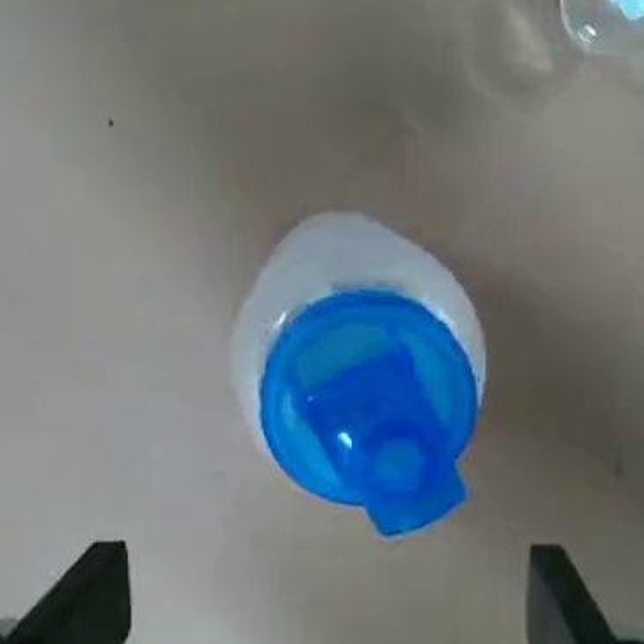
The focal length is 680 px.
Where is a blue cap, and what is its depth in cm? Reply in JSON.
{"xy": [368, 385], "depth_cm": 18.1}
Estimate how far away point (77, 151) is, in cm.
39.7
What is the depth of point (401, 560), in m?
0.473
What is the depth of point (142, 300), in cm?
42.0
